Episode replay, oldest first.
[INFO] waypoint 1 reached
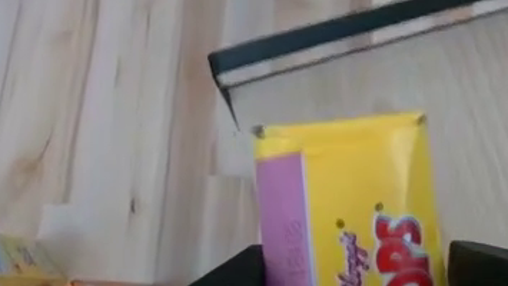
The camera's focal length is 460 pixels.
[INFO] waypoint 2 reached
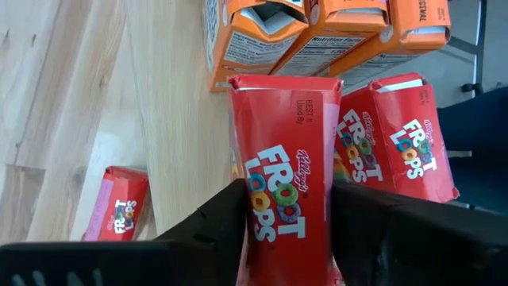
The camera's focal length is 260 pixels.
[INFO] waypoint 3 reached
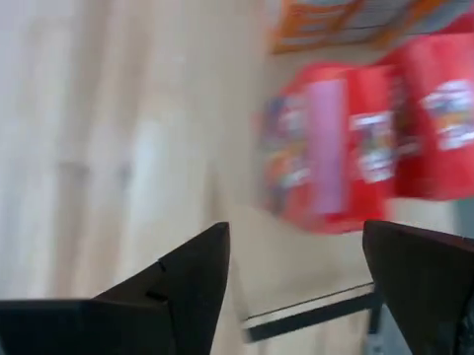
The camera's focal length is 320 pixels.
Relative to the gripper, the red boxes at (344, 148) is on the right.
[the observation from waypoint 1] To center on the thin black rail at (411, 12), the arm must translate right.
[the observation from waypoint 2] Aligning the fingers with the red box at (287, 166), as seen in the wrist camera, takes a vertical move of 2 cm up.
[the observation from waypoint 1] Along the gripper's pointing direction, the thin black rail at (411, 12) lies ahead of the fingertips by 13 cm.
